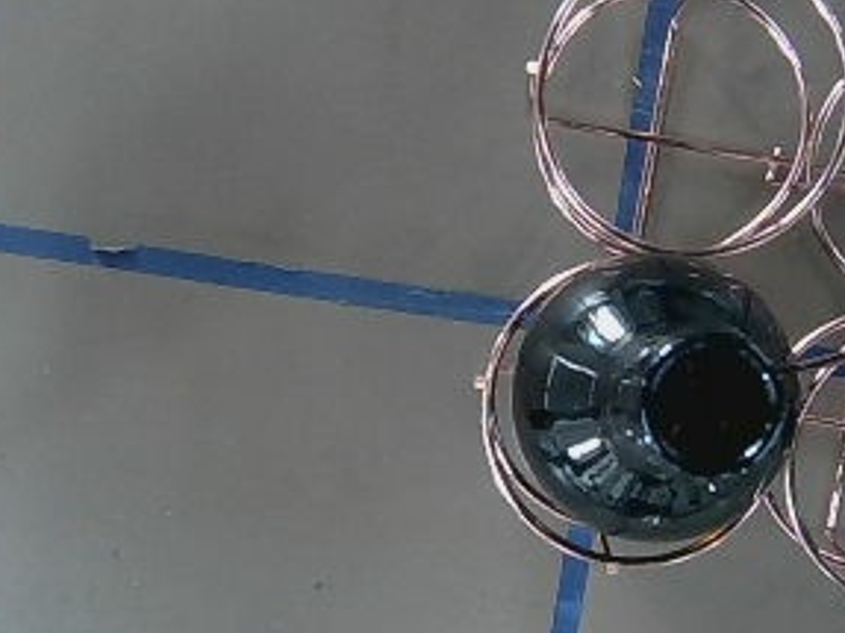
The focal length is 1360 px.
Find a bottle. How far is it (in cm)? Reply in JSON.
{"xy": [652, 384], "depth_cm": 23.9}
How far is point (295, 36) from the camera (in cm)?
47.9
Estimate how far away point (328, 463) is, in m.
0.498
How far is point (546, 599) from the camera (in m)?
0.503
